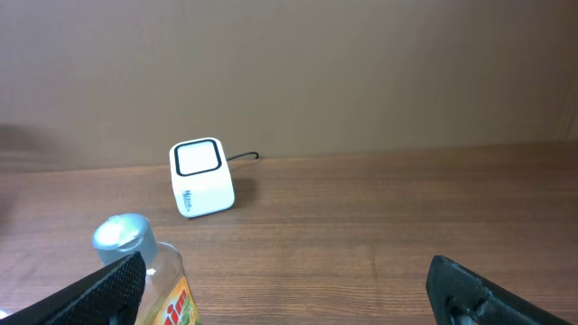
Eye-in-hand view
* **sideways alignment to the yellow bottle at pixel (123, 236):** 0.094 metres left
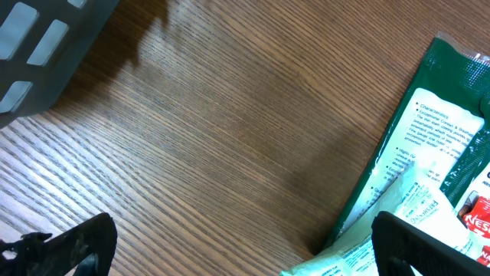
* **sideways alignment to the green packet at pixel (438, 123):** 0.138 metres right
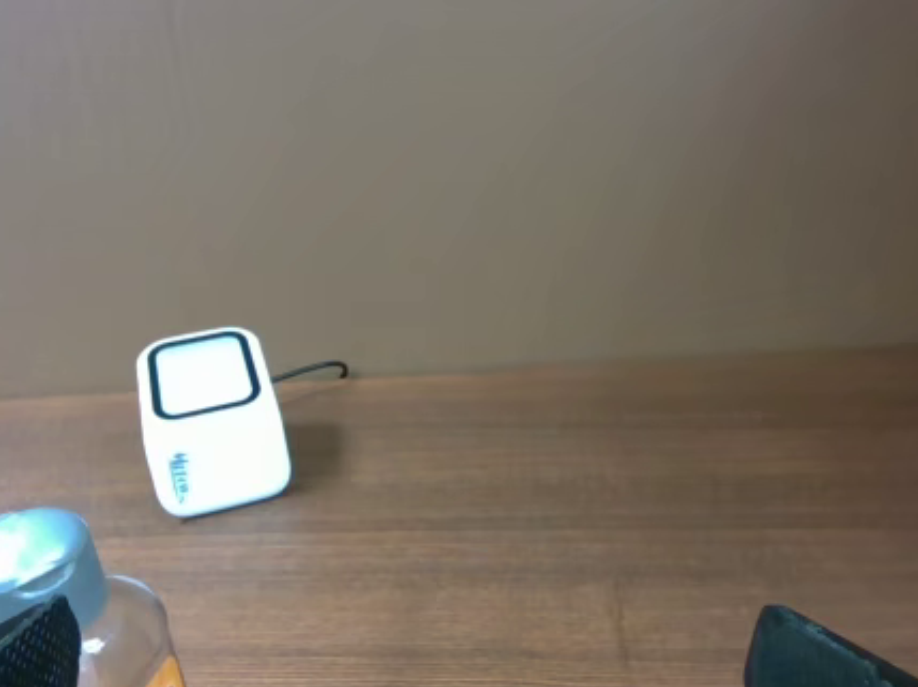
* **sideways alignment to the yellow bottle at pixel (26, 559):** 0.094 metres left
